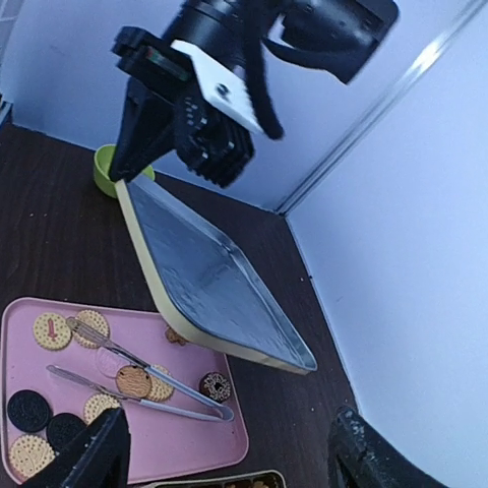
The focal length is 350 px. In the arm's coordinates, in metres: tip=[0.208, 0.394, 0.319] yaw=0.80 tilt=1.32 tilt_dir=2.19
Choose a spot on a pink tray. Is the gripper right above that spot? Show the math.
Pink tray: at (173, 446)
Where the gripper would land: (53, 484)
Gap right in the image: about 0.131 m
Gap up in the image: about 0.076 m
Image right, in the arm's axes = (cos(yaw), sin(yaw)) = (cos(0.80), sin(0.80)) = (0.697, 0.717)
Image up, in the arm's axes = (-sin(yaw), cos(yaw)) = (-0.717, 0.697)
Move = gap right * image right + gap up * image up = 0.131 * (0.697, 0.717) + 0.076 * (-0.717, 0.697) = (0.037, 0.147) m
New position = tip + move = (0.208, 0.394) + (0.037, 0.147) = (0.245, 0.541) m
Distance to move = sqrt(0.037^2 + 0.147^2) = 0.152 m
Lined up (within 0.02 m)? 0.152 >= 0.02, so no
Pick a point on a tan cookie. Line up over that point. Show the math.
Tan cookie: at (51, 330)
Where the gripper would land: (53, 484)
Gap right in the image: about -0.045 m
Gap up in the image: about 0.170 m
Image right, in the arm's axes = (cos(yaw), sin(yaw)) = (cos(0.80), sin(0.80)) = (0.697, 0.717)
Image up, in the arm's axes = (-sin(yaw), cos(yaw)) = (-0.717, 0.697)
Move = gap right * image right + gap up * image up = -0.045 * (0.697, 0.717) + 0.170 * (-0.717, 0.697) = (-0.153, 0.086) m
New position = tip + move = (0.208, 0.394) + (-0.153, 0.086) = (0.055, 0.480) m
Distance to move = sqrt((-0.153)^2 + 0.086^2) = 0.176 m
Lined up to begin with (within 0.02 m)? 0.176 >= 0.02, so no
